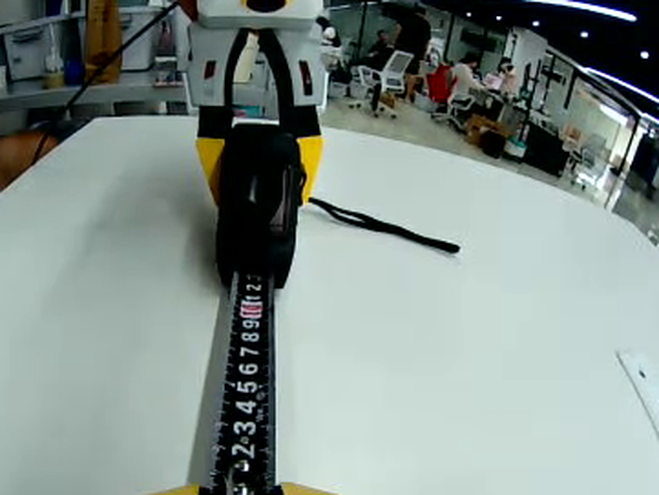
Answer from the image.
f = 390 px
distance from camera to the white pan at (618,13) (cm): No white pan visible.
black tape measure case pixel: (258,201)
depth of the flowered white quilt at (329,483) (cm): Flowered white quilt not visible.
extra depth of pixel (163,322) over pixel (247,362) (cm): 3
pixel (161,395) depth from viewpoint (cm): 15
